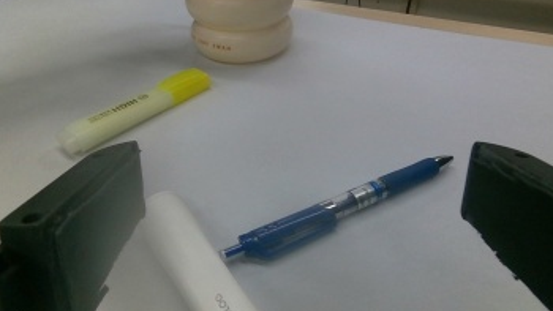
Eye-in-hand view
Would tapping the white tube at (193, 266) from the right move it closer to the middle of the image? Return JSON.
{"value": "no"}
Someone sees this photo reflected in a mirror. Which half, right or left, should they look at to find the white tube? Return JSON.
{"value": "right"}
